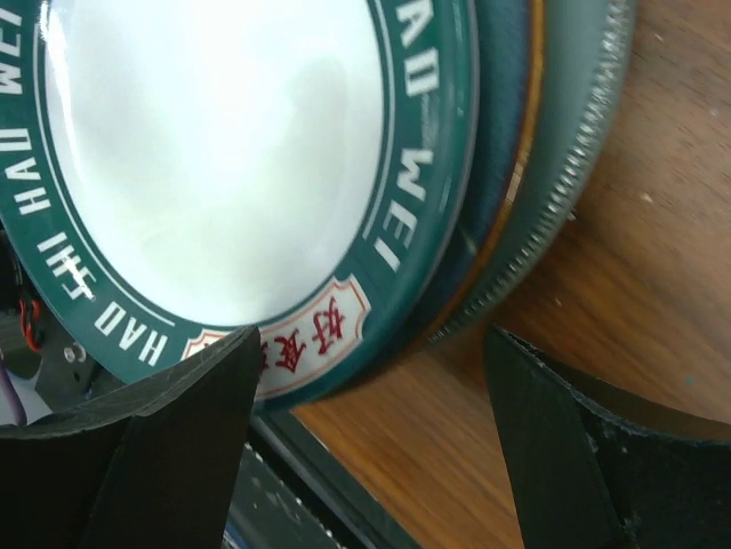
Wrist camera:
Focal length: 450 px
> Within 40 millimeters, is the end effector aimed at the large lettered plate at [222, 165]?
no
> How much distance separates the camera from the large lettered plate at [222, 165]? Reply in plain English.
It's 151 millimeters away.
